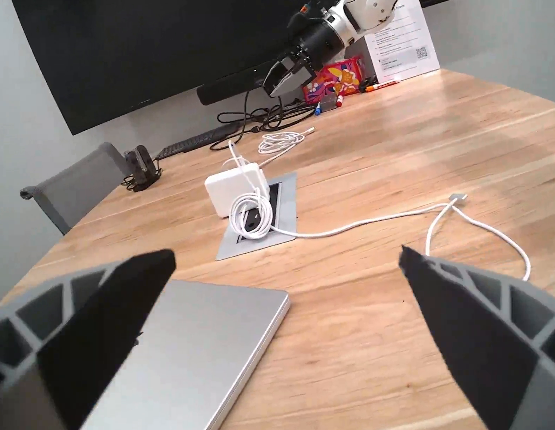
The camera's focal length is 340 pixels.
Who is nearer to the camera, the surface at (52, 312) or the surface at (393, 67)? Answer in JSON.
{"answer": "surface at (52, 312)"}
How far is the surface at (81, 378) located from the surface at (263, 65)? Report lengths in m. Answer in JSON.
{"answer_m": 1.198}
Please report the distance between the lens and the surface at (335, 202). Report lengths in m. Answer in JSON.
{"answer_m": 0.519}
